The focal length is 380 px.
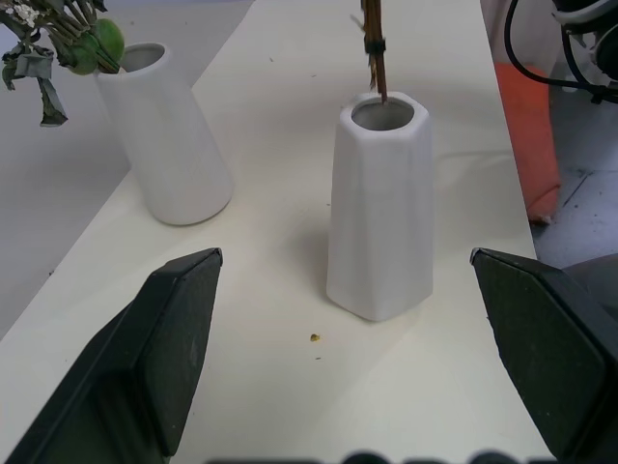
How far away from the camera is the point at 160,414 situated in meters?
0.07

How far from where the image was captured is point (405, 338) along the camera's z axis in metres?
0.24

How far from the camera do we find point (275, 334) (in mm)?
244

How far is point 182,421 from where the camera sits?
0.07 meters

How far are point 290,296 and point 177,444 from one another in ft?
0.63

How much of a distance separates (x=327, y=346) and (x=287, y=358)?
0.085 feet

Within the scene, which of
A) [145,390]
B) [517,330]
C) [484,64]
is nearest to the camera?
[145,390]

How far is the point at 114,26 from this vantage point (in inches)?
8.87

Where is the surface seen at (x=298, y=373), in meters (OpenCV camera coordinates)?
(-0.006, 0.084, 0.227)

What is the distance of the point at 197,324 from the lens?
0.08 m

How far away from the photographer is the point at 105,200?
339mm

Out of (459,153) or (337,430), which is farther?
(459,153)

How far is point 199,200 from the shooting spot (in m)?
0.29

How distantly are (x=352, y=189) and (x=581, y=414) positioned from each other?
13.3cm

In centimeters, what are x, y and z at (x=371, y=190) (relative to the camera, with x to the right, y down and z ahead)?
(2.9, -2.0, 17.8)

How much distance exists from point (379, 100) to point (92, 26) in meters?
0.17

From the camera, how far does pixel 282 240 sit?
0.29 meters

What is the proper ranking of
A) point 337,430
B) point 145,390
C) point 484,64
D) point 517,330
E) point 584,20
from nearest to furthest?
point 145,390, point 517,330, point 337,430, point 584,20, point 484,64

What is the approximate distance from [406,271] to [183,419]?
0.526 ft

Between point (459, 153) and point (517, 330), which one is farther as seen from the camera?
point (459, 153)

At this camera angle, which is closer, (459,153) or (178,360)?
(178,360)

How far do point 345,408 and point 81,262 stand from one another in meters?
0.23

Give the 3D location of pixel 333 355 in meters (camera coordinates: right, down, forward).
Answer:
(0.015, 0.075, 0.233)
